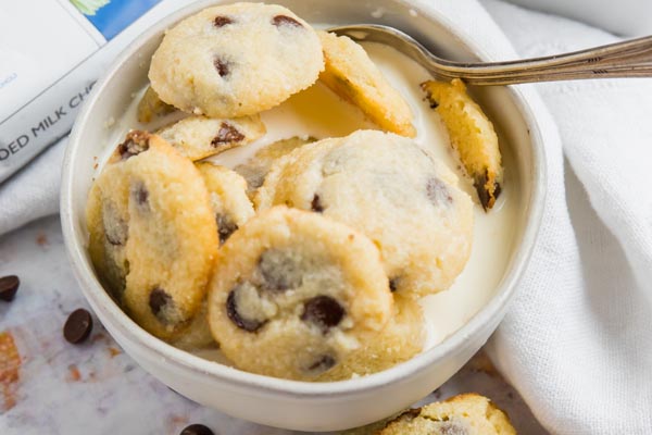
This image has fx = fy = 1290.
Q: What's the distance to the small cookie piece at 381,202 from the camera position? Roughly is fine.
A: 315 mm.
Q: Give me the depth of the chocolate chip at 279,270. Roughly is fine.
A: 306 mm.
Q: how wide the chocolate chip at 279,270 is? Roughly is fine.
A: 11 mm.
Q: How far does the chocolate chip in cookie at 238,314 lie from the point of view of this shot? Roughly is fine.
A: 308 mm.
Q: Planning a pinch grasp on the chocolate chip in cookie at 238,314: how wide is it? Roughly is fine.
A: 9 mm.
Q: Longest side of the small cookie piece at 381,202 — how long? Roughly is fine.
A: 51 mm.
